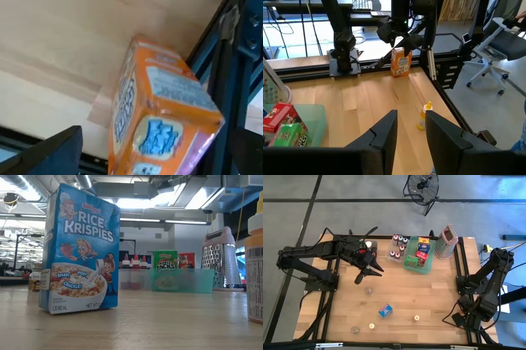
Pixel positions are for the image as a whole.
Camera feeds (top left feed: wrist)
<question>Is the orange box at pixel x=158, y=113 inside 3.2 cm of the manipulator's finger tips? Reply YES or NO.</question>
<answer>YES</answer>
